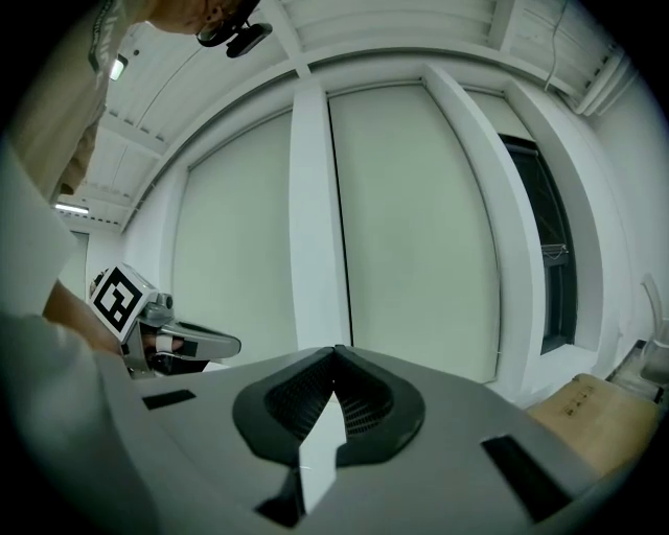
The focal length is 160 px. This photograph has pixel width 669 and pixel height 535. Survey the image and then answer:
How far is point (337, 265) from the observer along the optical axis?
65.2 centimetres

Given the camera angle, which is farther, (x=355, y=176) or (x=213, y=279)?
(x=213, y=279)

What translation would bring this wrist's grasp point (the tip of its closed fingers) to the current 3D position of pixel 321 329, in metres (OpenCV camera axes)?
(-0.056, 0.200, 0.511)

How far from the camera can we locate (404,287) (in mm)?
707

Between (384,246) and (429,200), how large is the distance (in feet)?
1.107

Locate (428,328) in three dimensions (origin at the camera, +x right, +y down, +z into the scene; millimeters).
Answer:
(433, 290, 664)

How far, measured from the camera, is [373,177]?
0.774 metres

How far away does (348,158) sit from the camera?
818 millimetres

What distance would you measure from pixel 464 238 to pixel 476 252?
0.089 metres

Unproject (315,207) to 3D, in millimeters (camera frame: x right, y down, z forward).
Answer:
(-95, -265, 664)

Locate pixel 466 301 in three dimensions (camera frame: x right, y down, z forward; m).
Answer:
(0.620, 0.161, 0.623)

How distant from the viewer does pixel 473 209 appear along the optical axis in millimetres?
632

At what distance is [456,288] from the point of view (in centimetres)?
64.2

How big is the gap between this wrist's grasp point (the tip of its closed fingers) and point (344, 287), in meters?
0.616

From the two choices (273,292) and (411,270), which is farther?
(273,292)

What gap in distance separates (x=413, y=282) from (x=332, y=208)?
1.657 feet

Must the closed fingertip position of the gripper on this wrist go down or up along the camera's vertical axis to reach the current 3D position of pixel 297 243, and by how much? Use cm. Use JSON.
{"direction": "up", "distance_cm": 15.7}

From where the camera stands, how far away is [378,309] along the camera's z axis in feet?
2.397

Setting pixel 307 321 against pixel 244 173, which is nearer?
pixel 307 321

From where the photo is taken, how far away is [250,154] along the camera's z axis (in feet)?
3.362

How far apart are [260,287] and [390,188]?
0.918 meters

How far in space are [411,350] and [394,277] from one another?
371 mm

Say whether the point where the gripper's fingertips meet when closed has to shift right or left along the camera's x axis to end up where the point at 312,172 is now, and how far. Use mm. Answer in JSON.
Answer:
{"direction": "left", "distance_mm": 112}

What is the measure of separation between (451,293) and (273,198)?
3.712 feet

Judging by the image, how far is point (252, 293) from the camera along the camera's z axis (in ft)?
2.963
